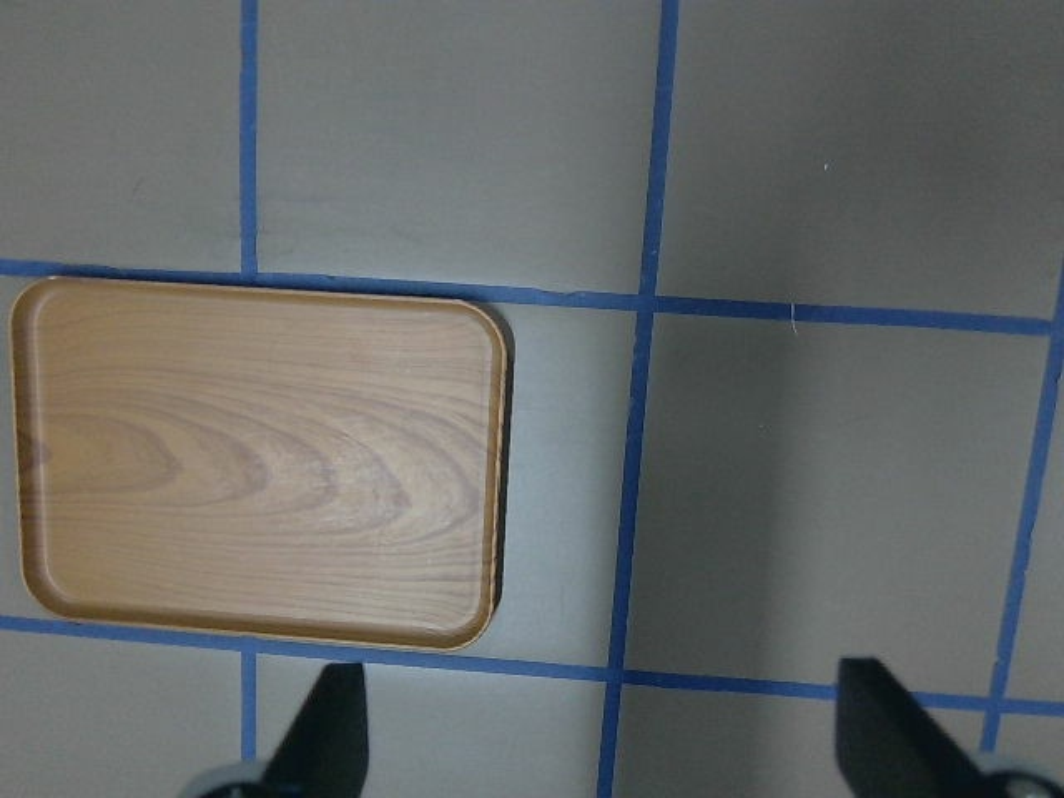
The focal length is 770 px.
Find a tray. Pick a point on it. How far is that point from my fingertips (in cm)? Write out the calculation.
Where the fingertips would meet: pixel (596, 677), depth ≈ 16.0 cm
Tray: pixel (260, 461), depth ≈ 49.0 cm
Ahead = object depth − fingertip depth = 49.0 − 16.0 = 33.0 cm
Right of the fingertips ≈ -19.0 cm
Down from the fingertips ≈ -1.8 cm
Total distance = √(ahead² + right² + down²) = √(33.0² + (-19.0)² + (-1.8)²) = 38.1 cm
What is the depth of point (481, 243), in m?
0.463
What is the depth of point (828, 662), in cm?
49.2
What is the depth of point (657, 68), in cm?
44.2
